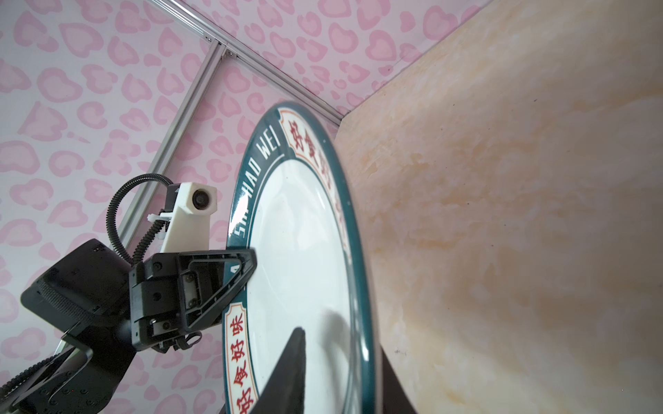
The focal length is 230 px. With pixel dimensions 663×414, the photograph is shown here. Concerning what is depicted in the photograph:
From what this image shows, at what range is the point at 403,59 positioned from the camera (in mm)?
514

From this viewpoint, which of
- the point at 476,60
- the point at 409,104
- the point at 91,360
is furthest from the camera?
the point at 409,104

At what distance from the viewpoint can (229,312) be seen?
0.209 m

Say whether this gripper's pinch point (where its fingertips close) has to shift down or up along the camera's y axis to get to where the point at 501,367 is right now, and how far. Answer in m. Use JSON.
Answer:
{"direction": "down", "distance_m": 0.064}

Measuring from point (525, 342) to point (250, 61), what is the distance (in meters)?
0.786

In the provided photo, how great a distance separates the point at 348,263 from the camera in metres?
0.060

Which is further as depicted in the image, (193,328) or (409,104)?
(409,104)

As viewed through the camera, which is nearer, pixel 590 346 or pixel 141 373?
pixel 590 346

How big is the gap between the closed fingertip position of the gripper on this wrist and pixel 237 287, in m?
0.131

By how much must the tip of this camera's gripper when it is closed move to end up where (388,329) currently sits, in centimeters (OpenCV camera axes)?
(7.3, 8.7, 18.7)

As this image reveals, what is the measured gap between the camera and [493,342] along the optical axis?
18.7cm

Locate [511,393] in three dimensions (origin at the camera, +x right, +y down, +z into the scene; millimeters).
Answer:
(132, 125, 167)

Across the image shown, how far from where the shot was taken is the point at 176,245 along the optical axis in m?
0.227

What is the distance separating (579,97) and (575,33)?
0.073 m

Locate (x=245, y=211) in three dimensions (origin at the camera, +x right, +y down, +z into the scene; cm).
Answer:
(-7.5, 0.2, 20.9)

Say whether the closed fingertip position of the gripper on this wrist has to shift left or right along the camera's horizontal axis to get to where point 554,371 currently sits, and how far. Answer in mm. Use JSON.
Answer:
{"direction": "right", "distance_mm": 150}

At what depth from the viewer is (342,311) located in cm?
10.3

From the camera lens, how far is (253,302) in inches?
7.66

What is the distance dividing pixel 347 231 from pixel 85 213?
737mm

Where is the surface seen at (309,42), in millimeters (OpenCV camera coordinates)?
(-49, -383, 570)

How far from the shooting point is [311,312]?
126 millimetres

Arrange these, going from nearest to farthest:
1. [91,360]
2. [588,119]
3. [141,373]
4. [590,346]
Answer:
[590,346]
[588,119]
[91,360]
[141,373]

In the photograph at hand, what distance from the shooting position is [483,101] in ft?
0.933

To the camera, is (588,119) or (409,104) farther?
(409,104)

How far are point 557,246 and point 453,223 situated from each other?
92mm

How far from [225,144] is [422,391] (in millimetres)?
675

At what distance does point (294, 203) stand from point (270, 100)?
66.7 centimetres
